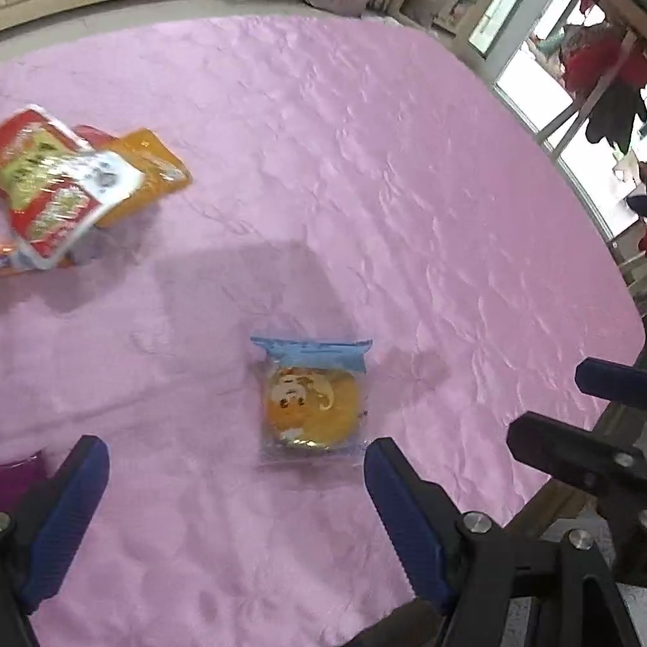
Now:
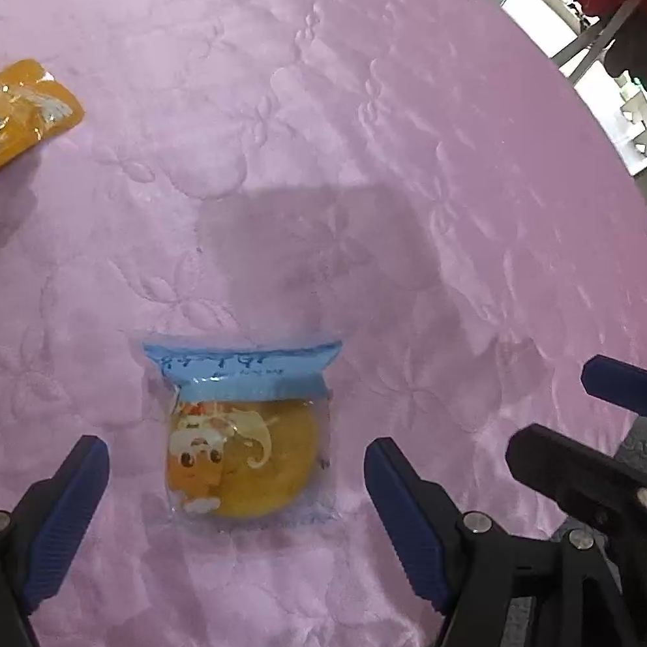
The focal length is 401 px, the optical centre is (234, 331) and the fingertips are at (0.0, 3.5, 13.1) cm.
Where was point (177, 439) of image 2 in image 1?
[277, 390]
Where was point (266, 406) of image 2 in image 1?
[331, 373]
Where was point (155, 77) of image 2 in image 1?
[238, 157]
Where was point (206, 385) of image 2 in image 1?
[297, 356]
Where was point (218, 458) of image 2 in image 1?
[303, 402]
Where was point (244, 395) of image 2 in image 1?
[319, 364]
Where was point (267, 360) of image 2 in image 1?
[330, 346]
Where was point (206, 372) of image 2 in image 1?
[296, 350]
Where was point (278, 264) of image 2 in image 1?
[331, 294]
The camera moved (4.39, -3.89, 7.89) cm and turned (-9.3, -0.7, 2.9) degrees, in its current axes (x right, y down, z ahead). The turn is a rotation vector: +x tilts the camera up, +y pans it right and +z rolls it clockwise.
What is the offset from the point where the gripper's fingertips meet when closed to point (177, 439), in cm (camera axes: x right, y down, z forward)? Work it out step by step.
In image 1: (277, 390)
Lens distortion: small
Corrected for the turn = (277, 390) rotated by (9.3, 0.7, -2.9) degrees = (283, 322)
Parallax in y = 322 - 439 = -117 px
Pixels from centre = 322 - 331 = -9 px
Depth = (focal length · move down - pixels from centre · move ahead) / parallax = (401 · (-3.89) - (-9) · 7.89) / (-117) = (-1559.89 - (-71.01)) / (-117) = -1488.88 / (-117) = 12.7 cm
Right of the camera = (x - centre x) · depth / focal length = (177 - 234) · 12.7 / 401 = -1.8 cm
Down from the camera = (y - centre y) · depth / focal length = (439 - 331) · 12.7 / 401 = 3.4 cm
Offset = (right, down, depth) - fingertips = (-1.8, 3.4, 12.7) - (0.0, 3.5, 13.1) = (-1.8, -0.1, -0.4) cm
Would closing now pinch that exact spot? yes
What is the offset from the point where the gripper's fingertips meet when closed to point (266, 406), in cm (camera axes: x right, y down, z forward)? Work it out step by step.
In image 1: (331, 373)
Lens distortion: small
Corrected for the turn = (331, 373) rotated by (9.3, 0.7, -2.9) degrees = (336, 303)
Parallax in y = 303 - 406 = -103 px
Pixels from centre = 303 - 331 = -28 px
Depth = (focal length · move down - pixels from centre · move ahead) / parallax = (401 · (-3.89) - (-28) · 7.89) / (-103) = (-1559.89 - (-220.92)) / (-103) = -1338.97 / (-103) = 13.0 cm
Right of the camera = (x - centre x) · depth / focal length = (266 - 234) · 13.0 / 401 = 1.0 cm
Down from the camera = (y - centre y) · depth / focal length = (406 - 331) · 13.0 / 401 = 2.4 cm
Offset = (right, down, depth) - fingertips = (1.0, 2.4, 13.0) - (0.0, 3.5, 13.1) = (1.0, -1.1, -0.1) cm
Would closing now pinch that exact spot? maybe
